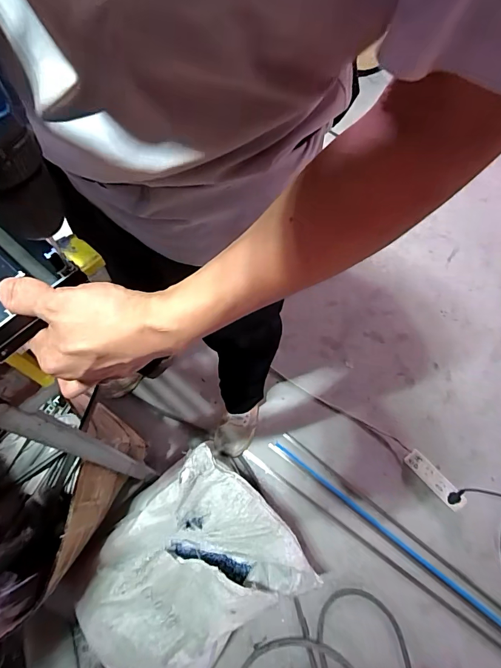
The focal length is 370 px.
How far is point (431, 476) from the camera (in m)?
1.06
